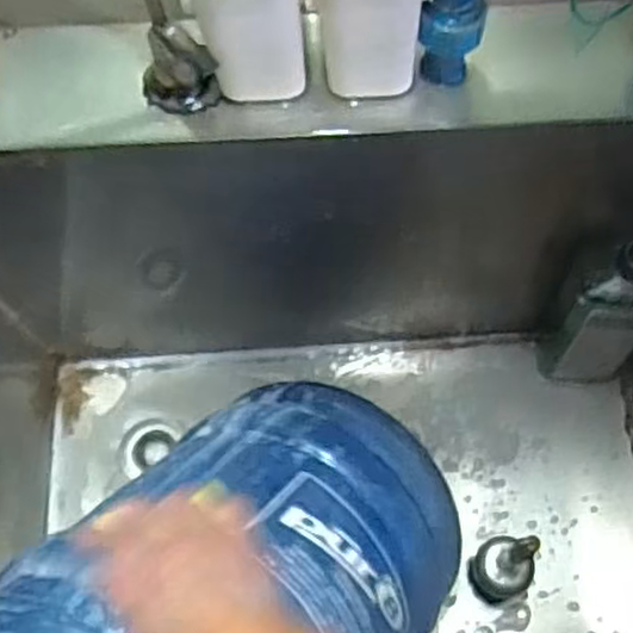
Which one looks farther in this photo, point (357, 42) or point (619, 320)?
point (619, 320)

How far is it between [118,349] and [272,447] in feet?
1.23

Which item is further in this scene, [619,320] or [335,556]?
[619,320]

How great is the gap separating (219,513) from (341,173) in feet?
1.62

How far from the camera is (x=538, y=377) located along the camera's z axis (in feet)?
2.83

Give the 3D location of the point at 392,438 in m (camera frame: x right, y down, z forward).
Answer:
(0.060, 0.096, 0.650)

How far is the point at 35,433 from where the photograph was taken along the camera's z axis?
0.88 metres

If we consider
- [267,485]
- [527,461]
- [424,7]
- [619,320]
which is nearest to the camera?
[424,7]

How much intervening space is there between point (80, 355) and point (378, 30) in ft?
1.81

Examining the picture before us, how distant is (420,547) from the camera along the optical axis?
2.023 ft

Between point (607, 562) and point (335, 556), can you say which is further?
point (607, 562)

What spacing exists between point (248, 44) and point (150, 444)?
48.4cm

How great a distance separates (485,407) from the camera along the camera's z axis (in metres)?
0.86

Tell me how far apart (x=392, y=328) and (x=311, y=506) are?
0.36 m

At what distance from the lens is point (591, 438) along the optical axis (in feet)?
2.76

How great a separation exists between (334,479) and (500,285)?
36.2 centimetres

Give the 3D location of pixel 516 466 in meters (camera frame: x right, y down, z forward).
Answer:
(0.205, 0.154, 0.835)

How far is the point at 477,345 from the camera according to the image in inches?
34.66

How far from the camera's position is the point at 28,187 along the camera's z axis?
1.00 meters

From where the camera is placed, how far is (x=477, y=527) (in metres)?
0.82

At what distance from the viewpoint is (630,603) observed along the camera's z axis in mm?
773

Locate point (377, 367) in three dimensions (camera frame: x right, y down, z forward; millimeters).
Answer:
(66, 56, 895)

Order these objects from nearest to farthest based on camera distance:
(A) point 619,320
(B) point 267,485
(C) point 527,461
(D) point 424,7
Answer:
(D) point 424,7 → (B) point 267,485 → (A) point 619,320 → (C) point 527,461
